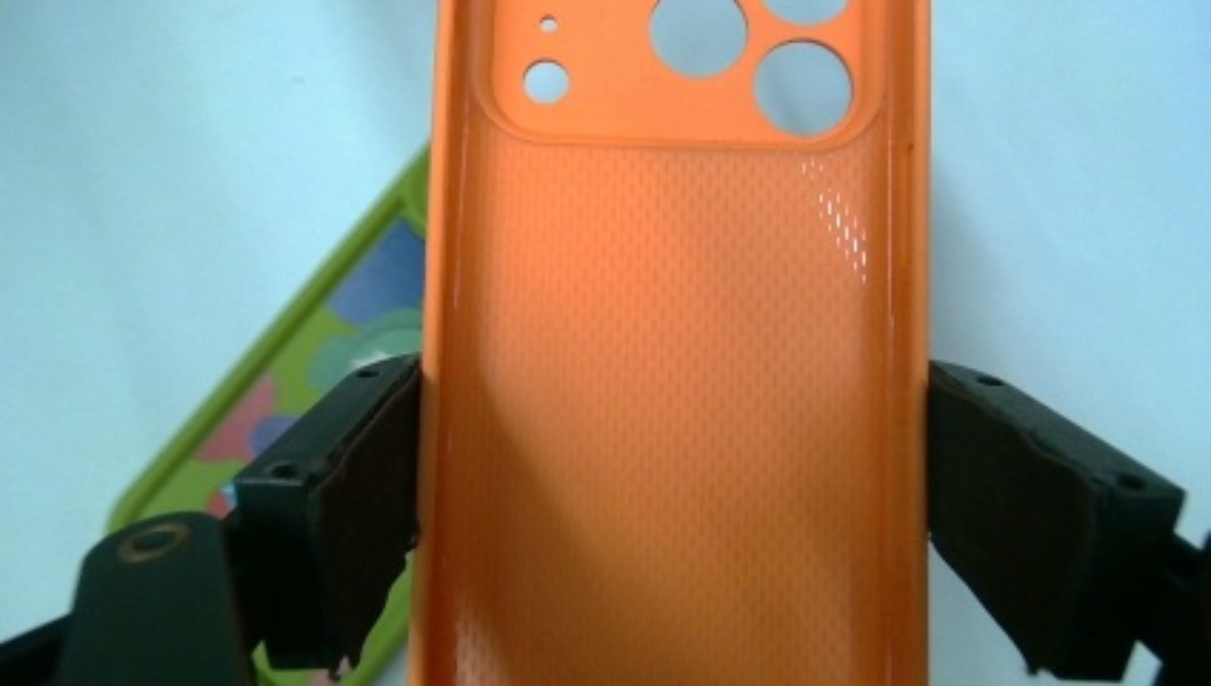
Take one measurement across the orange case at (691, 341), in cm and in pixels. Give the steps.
Real size: about 6.7 cm
Edge pixels: (425, 340), (922, 343)
Apparent size = sqrt((922 - 425)^2 + (343 - 340)^2) = 497 px
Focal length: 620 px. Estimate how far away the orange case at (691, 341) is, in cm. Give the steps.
Distance from the camera = focal length * real size / apparent size = 620 * 6.7 / 497 = 8.4 cm
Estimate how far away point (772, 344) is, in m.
0.089
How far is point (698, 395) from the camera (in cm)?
8.9
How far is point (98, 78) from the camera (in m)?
0.178
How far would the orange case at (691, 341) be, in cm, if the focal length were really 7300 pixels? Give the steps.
Distance from the camera = focal length * real size / apparent size = 7300 * 6.7 / 497 = 98.4 cm
